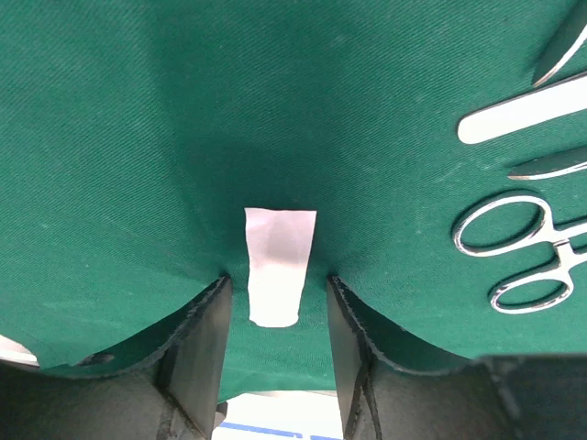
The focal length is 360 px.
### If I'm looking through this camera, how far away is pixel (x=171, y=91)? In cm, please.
About 8.9 cm

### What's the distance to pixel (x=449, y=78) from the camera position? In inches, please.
About 3.4 in

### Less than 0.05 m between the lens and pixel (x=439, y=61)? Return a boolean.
False

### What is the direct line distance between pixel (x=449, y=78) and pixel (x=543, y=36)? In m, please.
About 0.021 m

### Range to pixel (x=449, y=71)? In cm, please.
About 8.5 cm

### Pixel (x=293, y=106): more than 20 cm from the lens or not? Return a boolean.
False

